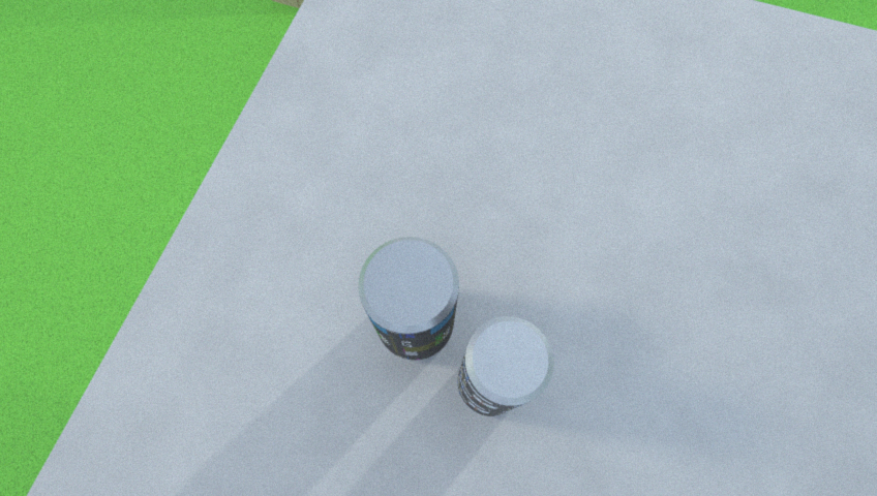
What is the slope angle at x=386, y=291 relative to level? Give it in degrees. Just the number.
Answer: 0
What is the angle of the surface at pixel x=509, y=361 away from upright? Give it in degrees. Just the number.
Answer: 90
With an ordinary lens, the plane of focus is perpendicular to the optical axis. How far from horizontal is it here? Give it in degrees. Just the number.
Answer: 21
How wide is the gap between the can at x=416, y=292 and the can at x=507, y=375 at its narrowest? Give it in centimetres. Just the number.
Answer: 2.1
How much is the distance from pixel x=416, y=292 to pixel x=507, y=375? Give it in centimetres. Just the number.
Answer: 7.7
